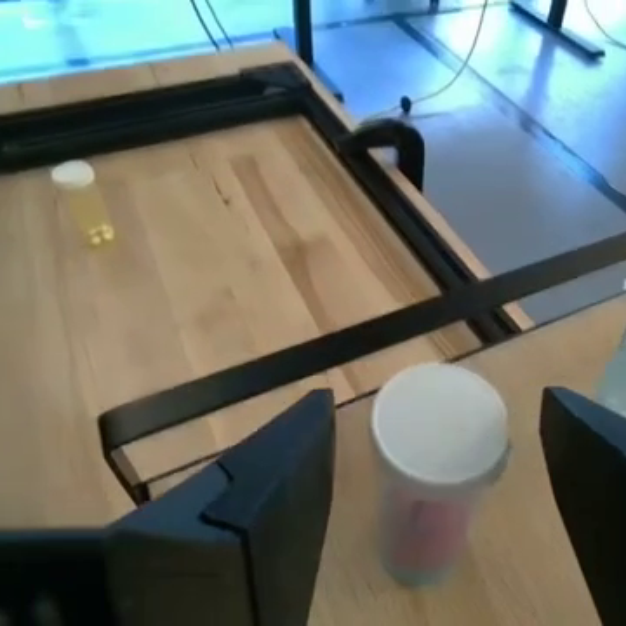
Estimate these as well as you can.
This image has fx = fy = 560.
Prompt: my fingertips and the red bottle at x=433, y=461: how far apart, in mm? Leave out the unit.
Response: 12

